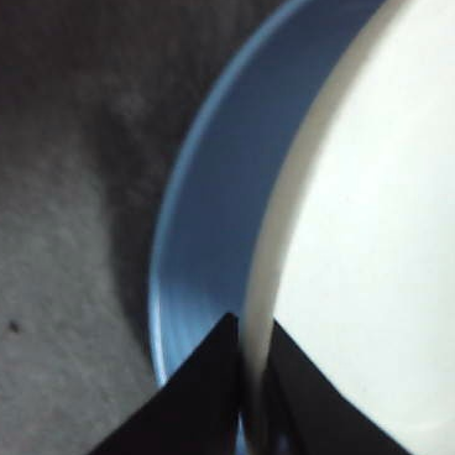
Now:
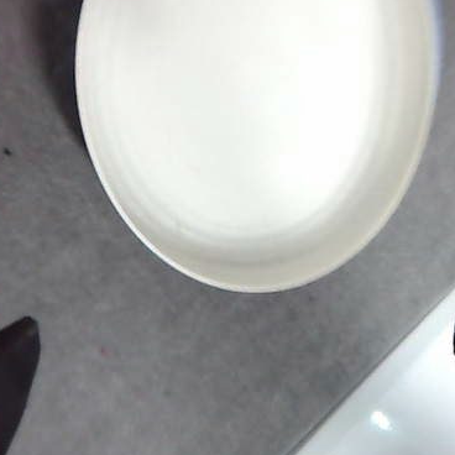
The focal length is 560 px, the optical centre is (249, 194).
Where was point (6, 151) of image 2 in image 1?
[13, 326]
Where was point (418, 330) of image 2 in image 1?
out of view
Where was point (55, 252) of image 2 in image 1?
out of view
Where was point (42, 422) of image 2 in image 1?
out of view
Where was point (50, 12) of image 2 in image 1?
[122, 132]
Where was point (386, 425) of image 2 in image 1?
out of view
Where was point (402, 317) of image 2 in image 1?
out of view
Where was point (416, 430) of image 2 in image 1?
out of view
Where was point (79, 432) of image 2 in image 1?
out of view
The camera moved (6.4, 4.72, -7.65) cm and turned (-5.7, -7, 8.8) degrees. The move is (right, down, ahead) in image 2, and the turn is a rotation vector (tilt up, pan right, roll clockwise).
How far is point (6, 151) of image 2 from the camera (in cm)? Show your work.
Match in image 1: (13, 326)
Lens distortion: small
With the camera's turn undone = (13, 326) rotated by (5.7, 7, -8.8) degrees = (111, 292)
Shift in y = 292 − 151 = 141 px
Pixels from centre = 292 − 194 = 98 px
Depth = (focal length × move down − pixels from centre × move ahead) / shift = (560 × 4.72 − 98 × (-7.65)) / 141 = (2643.2 − (-749.7)) / 141 = 3392.9 / 141 = 24.1 cm
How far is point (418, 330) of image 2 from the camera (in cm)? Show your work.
Match in image 1: out of view, so can't triangulate
Depth by eye ≈ 40.1 cm
